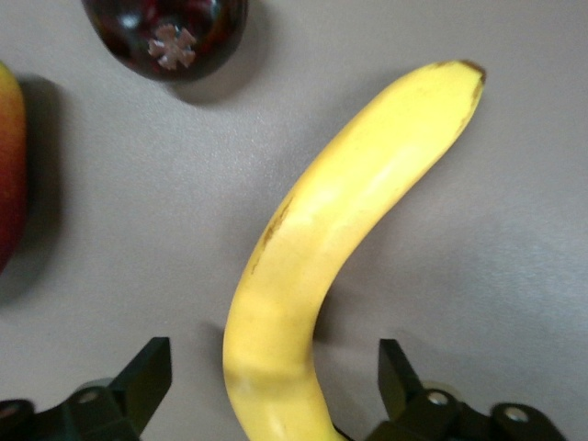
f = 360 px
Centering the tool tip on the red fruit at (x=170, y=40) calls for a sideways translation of 3.5 cm to the left.
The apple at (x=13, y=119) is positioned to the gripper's left.
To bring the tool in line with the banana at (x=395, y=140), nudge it right.
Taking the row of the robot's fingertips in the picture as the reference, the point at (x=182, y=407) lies below it.
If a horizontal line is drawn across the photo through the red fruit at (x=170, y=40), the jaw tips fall below it.
